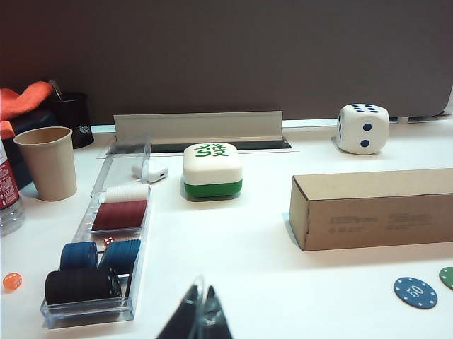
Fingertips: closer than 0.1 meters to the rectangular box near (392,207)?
no
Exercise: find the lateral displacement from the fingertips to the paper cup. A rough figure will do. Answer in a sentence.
That's 0.24 meters to the left.
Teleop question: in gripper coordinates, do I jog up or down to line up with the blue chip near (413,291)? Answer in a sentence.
In the gripper's own frame, pointing straight at the blue chip near (413,291) requires the gripper to move down.
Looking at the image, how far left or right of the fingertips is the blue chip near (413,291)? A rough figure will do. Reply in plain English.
0.18 meters to the right to line up with the blue chip near (413,291).
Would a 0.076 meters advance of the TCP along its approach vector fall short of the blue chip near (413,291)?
yes
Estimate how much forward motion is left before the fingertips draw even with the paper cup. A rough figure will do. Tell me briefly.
0.33 meters from the fingertips.
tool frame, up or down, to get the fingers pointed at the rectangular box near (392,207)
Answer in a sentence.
For pointing at the rectangular box near (392,207), the required vertical shift in the gripper's own frame is down.
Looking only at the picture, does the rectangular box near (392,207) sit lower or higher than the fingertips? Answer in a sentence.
The rectangular box near (392,207) is higher in the picture.
